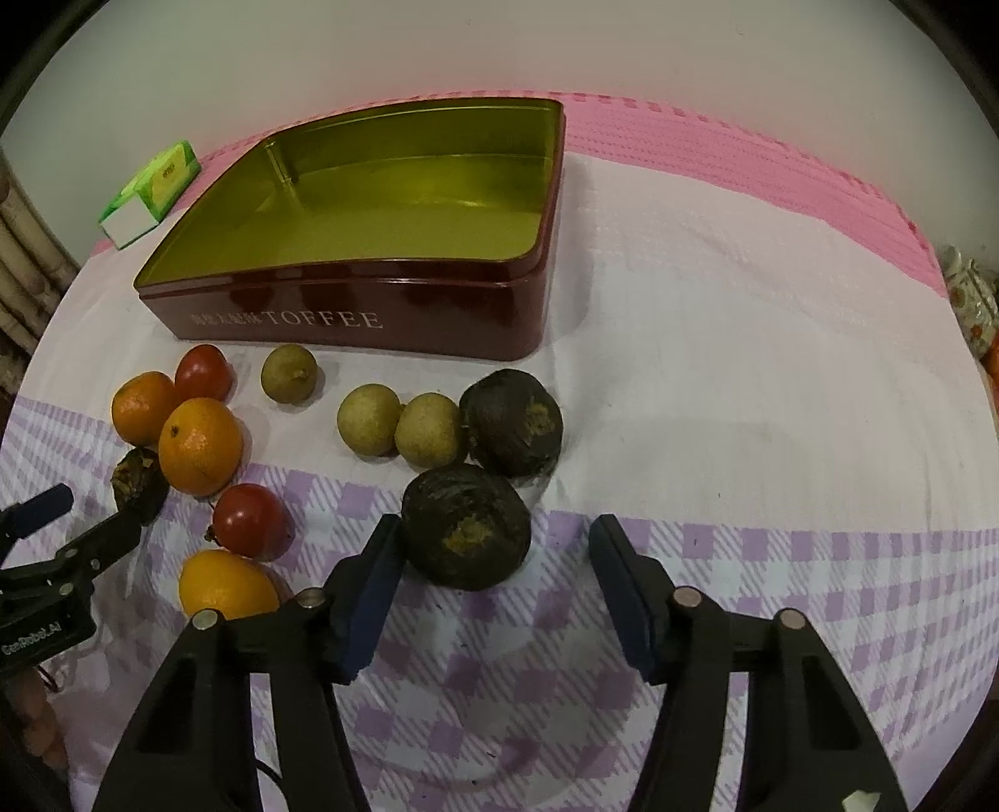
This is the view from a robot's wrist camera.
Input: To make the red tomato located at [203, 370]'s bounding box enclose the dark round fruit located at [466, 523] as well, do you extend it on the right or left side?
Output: Right.
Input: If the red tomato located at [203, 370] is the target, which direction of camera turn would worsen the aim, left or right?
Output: Right.
